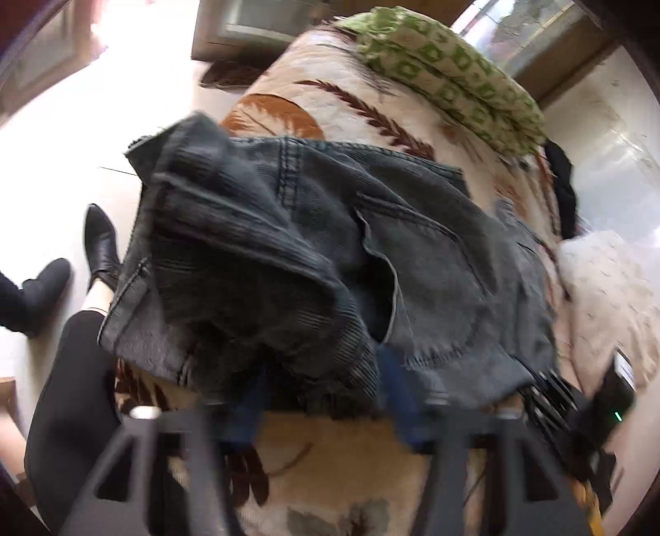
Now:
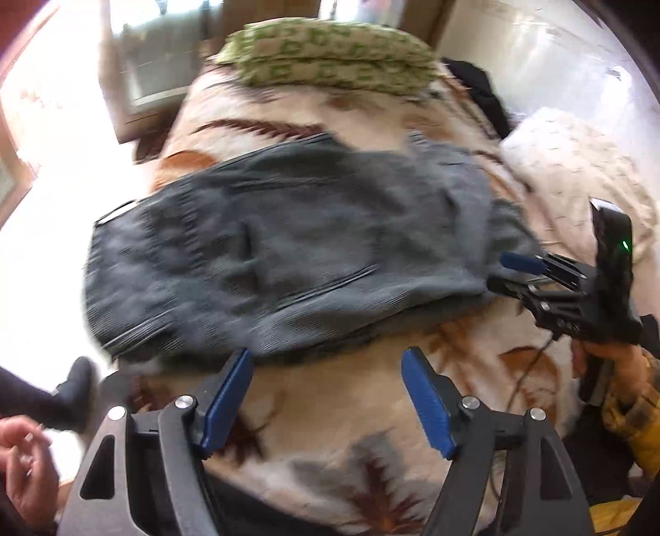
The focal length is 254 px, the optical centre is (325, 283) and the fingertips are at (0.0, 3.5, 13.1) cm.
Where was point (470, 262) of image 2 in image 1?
[515, 357]
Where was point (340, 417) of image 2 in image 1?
[353, 478]
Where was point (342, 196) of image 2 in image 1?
[459, 257]
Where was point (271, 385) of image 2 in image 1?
[303, 434]
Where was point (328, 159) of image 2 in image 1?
[457, 207]
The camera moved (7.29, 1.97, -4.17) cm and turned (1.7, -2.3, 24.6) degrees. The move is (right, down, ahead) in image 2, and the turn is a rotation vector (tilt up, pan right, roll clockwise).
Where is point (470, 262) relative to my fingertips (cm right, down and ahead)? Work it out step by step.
In image 1: (515, 357)
Lens distortion: too large to triangulate
Estimated depth ~ 25.7 cm
Right of the camera ~ 16.5 cm
Down from the camera ~ -2.4 cm
Offset = (right, down, depth) - fingertips = (16.5, -2.4, 25.7) - (0.0, 3.5, 13.1) = (16.5, -5.9, 12.6) cm
Between the fingers? no
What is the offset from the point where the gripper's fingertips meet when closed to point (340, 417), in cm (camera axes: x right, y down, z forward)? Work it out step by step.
In image 1: (353, 478)
Lens distortion: too large to triangulate
Estimated depth ~ 17.9 cm
Right of the camera ~ 1.1 cm
Down from the camera ~ 10.5 cm
Offset = (right, down, depth) - fingertips = (1.1, 10.5, 17.9) - (0.0, 3.5, 13.1) = (1.1, 7.0, 4.8) cm
Between the fingers? no
